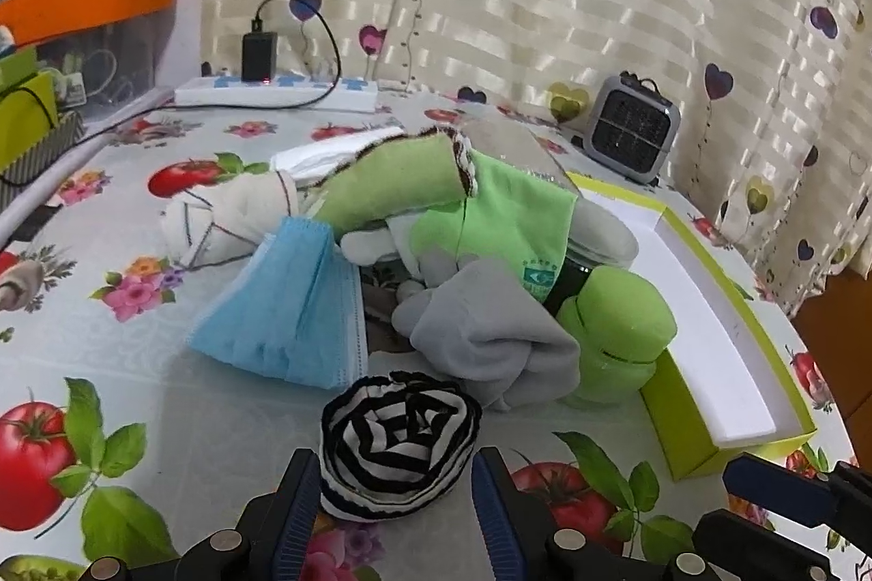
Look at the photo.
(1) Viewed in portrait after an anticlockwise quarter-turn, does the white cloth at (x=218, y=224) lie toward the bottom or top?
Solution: Bottom
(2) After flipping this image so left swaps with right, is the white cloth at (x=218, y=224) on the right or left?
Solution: Right
